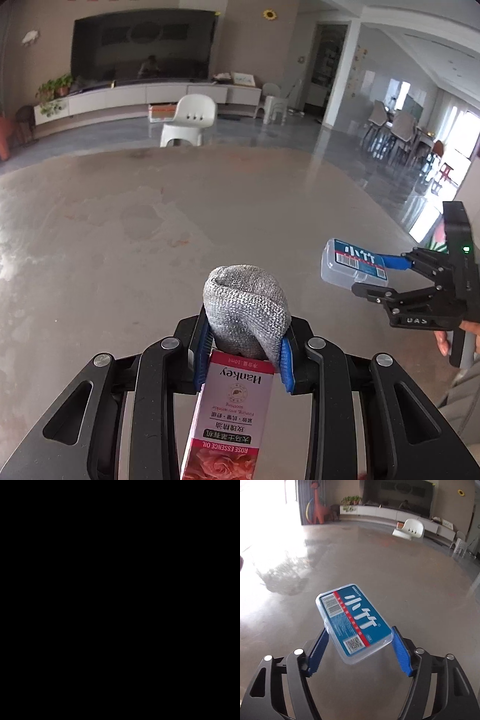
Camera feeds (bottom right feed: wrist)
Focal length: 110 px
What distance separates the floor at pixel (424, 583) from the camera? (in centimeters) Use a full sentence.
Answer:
The camera sees the floor at pixel (424, 583) at a depth of 22.2 centimeters.
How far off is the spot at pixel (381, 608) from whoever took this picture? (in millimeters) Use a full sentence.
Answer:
Along the camera's viewing axis, the spot at pixel (381, 608) is 178 millimeters out.
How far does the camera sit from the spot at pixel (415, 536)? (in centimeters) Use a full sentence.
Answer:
Looking through the camera, the spot at pixel (415, 536) is about 101.2 centimeters away.
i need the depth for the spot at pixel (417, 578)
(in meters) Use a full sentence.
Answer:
Seen from the camera, the spot at pixel (417, 578) lies at a depth of 0.231 meters.
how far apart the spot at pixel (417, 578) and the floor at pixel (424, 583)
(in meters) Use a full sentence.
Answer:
The floor at pixel (424, 583) lies at a distance from the spot at pixel (417, 578) of about 0.019 meters.
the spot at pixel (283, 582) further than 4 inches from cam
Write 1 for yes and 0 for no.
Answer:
1
